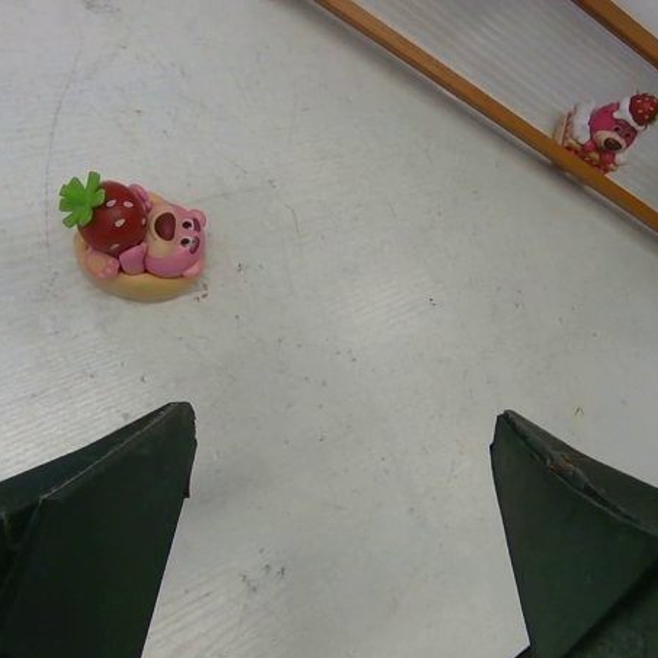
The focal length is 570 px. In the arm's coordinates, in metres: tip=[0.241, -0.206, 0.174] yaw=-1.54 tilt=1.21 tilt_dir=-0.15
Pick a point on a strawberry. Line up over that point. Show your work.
Strawberry: pixel (106, 211)
Spot straight below the gripper: (220, 468)
Offset right in the image ≈ -0.067 m
Offset up in the image ≈ 0.099 m
Image right, in the arm's axes = (cos(yaw), sin(yaw)) = (cos(-1.54), sin(-1.54)) = (0.031, -1.000)
Image up, in the arm's axes = (-sin(yaw), cos(yaw)) = (1.000, 0.031)
Move = offset right × image right + offset up × image up = -0.067 × (0.031, -1.000) + 0.099 × (1.000, 0.031) = (0.097, 0.070) m
New position = tip + move = (0.241, -0.206) + (0.097, 0.070) = (0.338, -0.136) m
Distance to move = √(0.097² + 0.070²) = 0.120 m
Lined up to begin with (within 0.02 m)? 0.120 ≥ 0.02, so no
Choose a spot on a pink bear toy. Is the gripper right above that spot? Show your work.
Pink bear toy: pixel (170, 253)
Spot straight below the gripper: (220, 468)
Offset right in the image ≈ -0.038 m
Offset up in the image ≈ 0.094 m
Image right, in the arm's axes = (cos(yaw), sin(yaw)) = (cos(-1.54), sin(-1.54)) = (0.031, -1.000)
Image up, in the arm's axes = (-sin(yaw), cos(yaw)) = (1.000, 0.031)
Move = offset right × image right + offset up × image up = -0.038 × (0.031, -1.000) + 0.094 × (1.000, 0.031) = (0.093, 0.041) m
New position = tip + move = (0.241, -0.206) + (0.093, 0.041) = (0.334, -0.165) m
Distance to move = √(0.093² + 0.041²) = 0.102 m
Lined up (within 0.02 m)? 0.102 ≥ 0.02, so no
